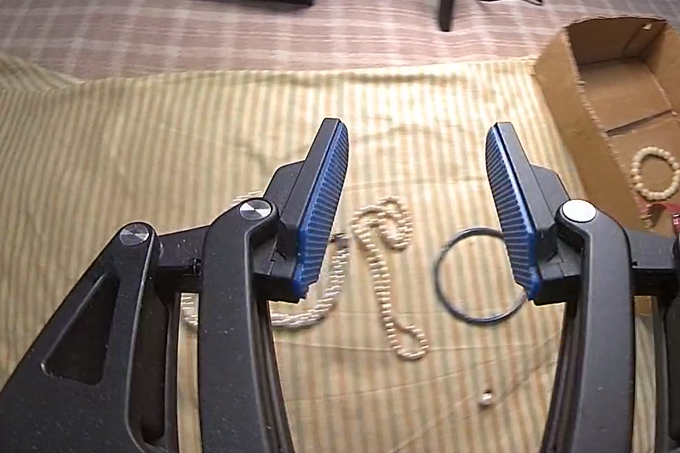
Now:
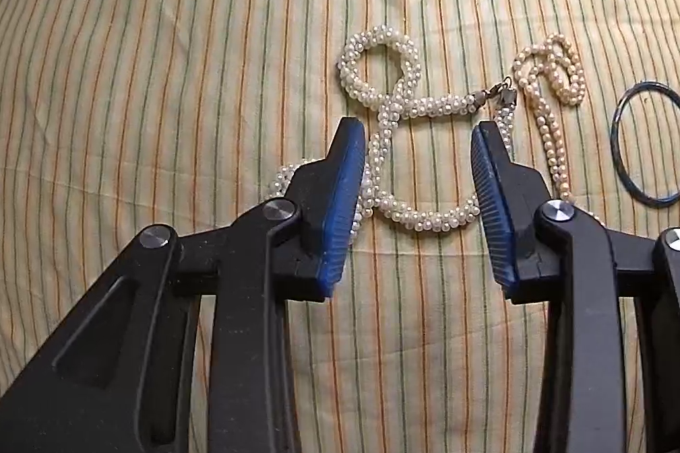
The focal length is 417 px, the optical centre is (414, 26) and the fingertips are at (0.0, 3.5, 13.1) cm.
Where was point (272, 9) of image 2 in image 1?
[187, 175]
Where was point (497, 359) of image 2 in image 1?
[337, 420]
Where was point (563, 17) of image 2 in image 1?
[399, 182]
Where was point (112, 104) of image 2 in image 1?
[86, 225]
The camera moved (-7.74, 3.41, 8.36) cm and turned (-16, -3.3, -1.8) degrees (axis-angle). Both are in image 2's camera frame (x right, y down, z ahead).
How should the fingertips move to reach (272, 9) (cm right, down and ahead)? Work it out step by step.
In image 1: (187, 175)
Lens distortion: too large to triangulate
Depth by eye ≈ 18.6 cm
Right of the camera ≈ -6.6 cm
Down from the camera ≈ -0.8 cm
From the fingertips = (right, down, depth) - fingertips = (-6.6, -0.8, 18.6) - (0.0, 3.5, 13.1) = (-6.6, -4.3, 5.5) cm
Between the fingers? no
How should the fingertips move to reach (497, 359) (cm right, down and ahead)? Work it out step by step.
In image 1: (337, 420)
Lens distortion: too large to triangulate
Depth by eye ≈ 13.6 cm
Right of the camera ≈ 3.7 cm
Down from the camera ≈ 14.6 cm
From the fingertips = (right, down, depth) - fingertips = (3.7, 14.6, 13.6) - (0.0, 3.5, 13.1) = (3.7, 11.1, 0.5) cm
Between the fingers? no
